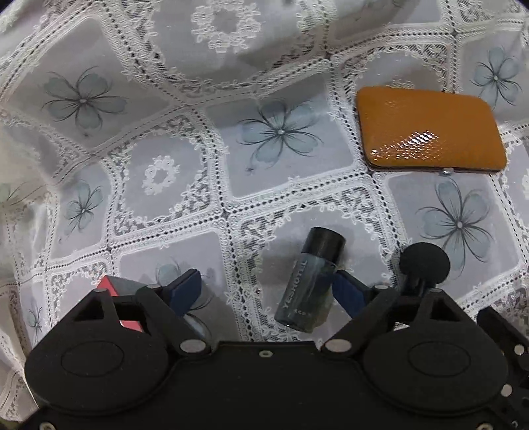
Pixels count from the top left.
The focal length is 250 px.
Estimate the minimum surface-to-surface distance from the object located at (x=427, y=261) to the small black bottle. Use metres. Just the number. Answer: 0.04
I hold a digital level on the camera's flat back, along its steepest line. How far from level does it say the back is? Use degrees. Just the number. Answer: 22
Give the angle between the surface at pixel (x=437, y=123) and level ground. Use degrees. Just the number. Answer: 10
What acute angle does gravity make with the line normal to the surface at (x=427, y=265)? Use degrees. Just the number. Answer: 18
